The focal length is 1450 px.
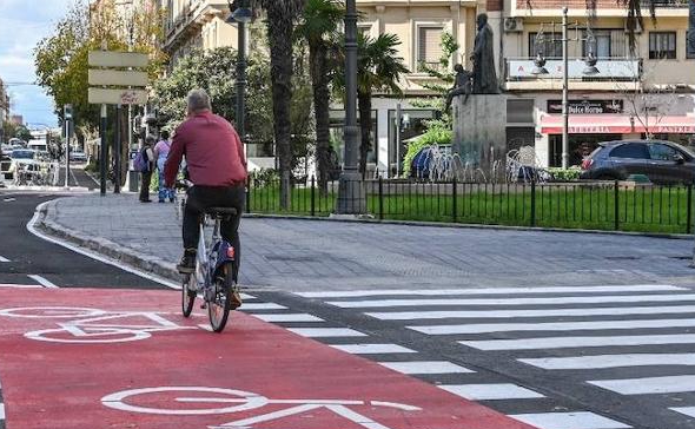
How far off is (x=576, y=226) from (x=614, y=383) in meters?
15.8

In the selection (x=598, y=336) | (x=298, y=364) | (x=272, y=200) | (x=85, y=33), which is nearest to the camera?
(x=298, y=364)

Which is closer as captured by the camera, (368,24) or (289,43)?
(289,43)

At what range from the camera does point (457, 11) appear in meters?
57.2

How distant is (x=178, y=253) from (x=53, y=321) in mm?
6972

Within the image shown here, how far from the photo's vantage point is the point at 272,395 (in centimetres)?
829

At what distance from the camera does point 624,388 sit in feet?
29.1

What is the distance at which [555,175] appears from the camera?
4144cm

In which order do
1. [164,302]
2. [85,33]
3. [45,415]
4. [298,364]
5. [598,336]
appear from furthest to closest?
1. [85,33]
2. [164,302]
3. [598,336]
4. [298,364]
5. [45,415]

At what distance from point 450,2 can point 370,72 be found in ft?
60.1

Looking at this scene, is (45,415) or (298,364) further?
(298,364)

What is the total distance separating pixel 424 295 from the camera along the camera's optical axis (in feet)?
47.8

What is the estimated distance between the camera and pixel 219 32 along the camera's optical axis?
191 ft

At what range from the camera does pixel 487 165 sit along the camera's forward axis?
34802 millimetres

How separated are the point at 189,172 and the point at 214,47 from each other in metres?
46.5

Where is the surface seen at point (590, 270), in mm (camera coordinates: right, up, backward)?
(2900, -663, -17402)

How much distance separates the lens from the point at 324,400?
8.15 m

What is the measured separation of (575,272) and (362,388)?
29.3 feet

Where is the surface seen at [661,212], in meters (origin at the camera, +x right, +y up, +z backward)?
(5.32, 0.04, -24.69)

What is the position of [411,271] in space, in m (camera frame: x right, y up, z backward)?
(0.75, -0.67, -17.08)

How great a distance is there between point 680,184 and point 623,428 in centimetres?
3275

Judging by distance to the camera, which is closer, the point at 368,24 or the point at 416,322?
the point at 416,322

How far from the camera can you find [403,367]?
9551 millimetres
